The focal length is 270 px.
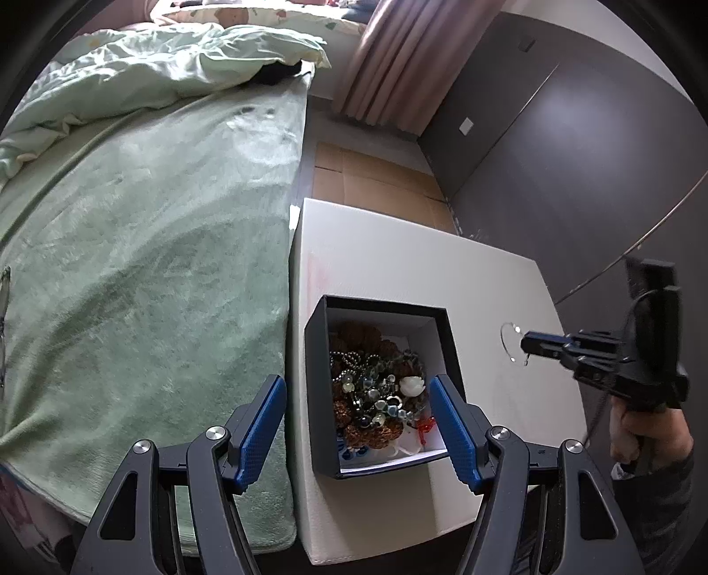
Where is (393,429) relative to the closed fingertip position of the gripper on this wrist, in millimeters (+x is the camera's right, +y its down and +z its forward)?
(27, 53, 51)

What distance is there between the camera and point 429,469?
203 mm

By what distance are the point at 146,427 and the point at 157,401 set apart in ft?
0.074

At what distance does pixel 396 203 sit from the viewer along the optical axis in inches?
44.30

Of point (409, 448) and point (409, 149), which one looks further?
point (409, 149)

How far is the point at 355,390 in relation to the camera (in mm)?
185

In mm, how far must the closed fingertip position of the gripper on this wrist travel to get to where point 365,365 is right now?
74

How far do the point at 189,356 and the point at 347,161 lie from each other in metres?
1.234

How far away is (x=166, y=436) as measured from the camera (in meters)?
0.144

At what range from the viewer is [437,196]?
129.0 cm

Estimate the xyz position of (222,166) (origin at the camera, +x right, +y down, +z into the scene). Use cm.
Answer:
(-17.0, -18.1, 28.4)

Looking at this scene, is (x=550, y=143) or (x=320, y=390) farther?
(x=550, y=143)

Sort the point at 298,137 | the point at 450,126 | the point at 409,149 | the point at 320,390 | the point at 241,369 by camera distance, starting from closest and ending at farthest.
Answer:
the point at 320,390 < the point at 241,369 < the point at 298,137 < the point at 450,126 < the point at 409,149

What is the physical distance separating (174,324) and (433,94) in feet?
5.735

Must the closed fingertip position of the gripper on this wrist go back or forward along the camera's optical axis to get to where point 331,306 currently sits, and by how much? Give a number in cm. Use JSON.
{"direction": "forward", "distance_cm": 5.6}

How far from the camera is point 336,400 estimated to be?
0.570ft

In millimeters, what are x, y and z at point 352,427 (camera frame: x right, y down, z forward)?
(-3, 78, 166)

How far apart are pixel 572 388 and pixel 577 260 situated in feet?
1.701

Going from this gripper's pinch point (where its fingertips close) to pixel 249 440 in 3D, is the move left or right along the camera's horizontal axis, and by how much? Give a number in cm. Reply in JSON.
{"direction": "left", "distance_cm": 3.4}

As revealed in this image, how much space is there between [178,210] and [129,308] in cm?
11.7

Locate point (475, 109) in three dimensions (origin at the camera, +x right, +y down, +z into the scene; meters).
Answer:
(0.615, -1.015, 1.025)

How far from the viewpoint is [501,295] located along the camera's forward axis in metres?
0.354

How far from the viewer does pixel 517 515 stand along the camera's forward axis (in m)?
0.042

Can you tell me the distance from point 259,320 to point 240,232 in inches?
3.84

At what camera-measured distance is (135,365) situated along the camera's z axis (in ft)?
0.515

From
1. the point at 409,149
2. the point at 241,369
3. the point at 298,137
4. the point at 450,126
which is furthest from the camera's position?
the point at 409,149
